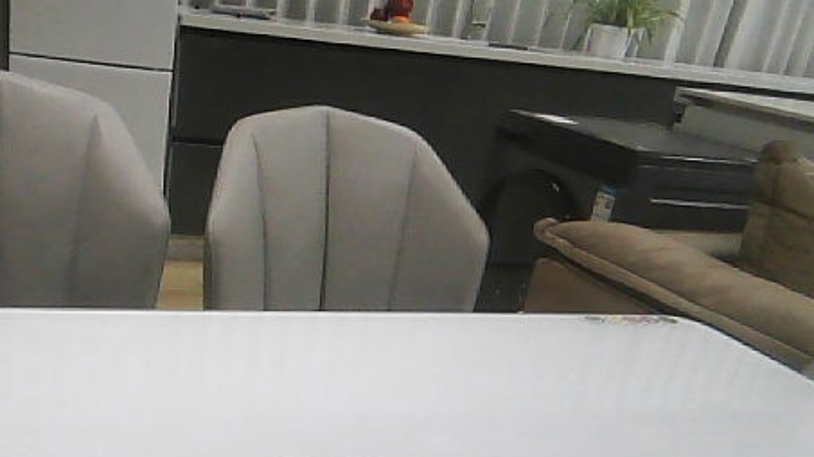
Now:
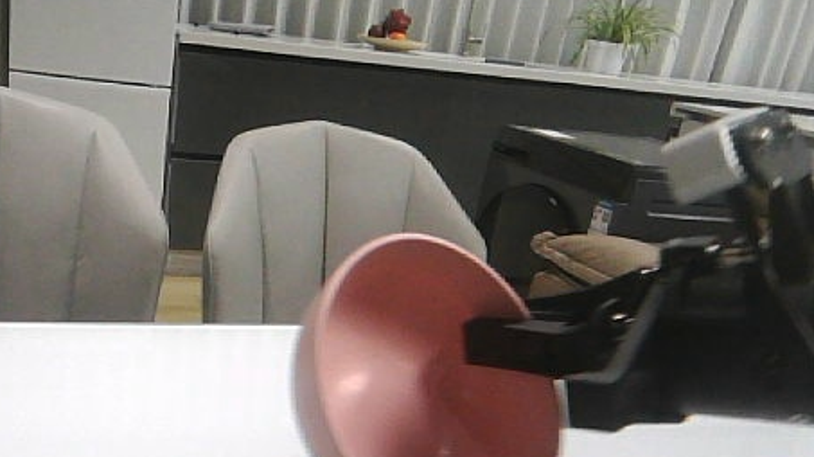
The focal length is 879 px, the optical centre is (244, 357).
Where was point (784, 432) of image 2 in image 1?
[784, 420]
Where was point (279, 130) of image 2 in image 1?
[281, 115]
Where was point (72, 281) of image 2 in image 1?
[73, 266]
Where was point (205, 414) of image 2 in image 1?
[206, 401]
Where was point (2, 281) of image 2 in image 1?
[3, 266]
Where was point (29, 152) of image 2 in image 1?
[30, 136]
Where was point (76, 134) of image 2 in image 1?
[77, 118]
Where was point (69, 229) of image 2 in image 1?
[70, 214]
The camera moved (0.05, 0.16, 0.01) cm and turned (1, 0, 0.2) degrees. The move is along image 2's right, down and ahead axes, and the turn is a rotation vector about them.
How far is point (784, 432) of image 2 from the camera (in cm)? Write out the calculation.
Same point in image 1: (784, 420)
Lens distortion: small
With the camera's turn undone = (784, 420) rotated by (-1, 0, -0.2) degrees = (785, 434)
Shift in y = 434 - 432 = 2 px, too small to triangulate
Depth ~ 89.3 cm
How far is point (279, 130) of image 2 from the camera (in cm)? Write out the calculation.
Same point in image 1: (281, 115)
Lens distortion: small
With the camera's turn undone = (281, 115) rotated by (-1, 0, -0.2) degrees = (280, 131)
Shift in x = 280 - 279 = 1 px, too small to triangulate
Depth ~ 144.5 cm
